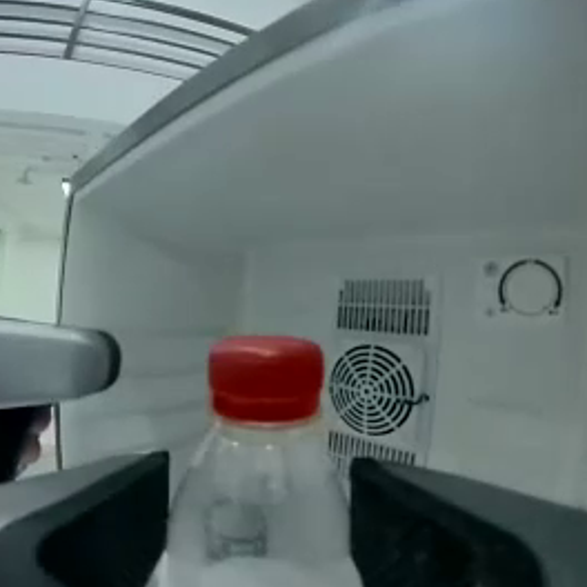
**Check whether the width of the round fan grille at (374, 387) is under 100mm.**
Yes.

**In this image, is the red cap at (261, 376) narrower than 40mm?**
Yes.

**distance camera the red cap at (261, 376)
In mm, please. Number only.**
74

